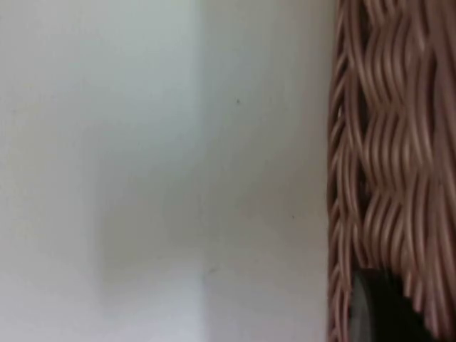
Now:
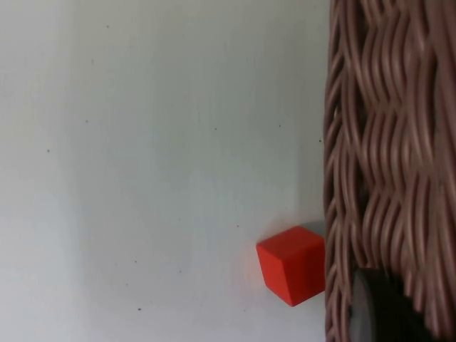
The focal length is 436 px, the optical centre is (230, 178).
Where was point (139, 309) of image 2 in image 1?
out of view
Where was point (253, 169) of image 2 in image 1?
out of view
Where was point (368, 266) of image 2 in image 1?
on the gripper
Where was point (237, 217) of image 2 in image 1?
out of view
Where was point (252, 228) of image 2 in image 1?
out of view
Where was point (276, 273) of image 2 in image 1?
out of view
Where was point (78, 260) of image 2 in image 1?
out of view
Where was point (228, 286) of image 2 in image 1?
out of view
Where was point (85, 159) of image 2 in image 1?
out of view
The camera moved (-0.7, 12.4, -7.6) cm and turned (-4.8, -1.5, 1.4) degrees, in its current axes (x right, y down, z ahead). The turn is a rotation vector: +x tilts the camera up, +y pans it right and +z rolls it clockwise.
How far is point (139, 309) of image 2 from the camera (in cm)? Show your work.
Match in image 1: out of view, so can't triangulate
Depth ≈ 22.8 cm
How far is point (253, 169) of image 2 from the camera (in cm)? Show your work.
Match in image 1: out of view, so can't triangulate
Depth ≈ 24.2 cm
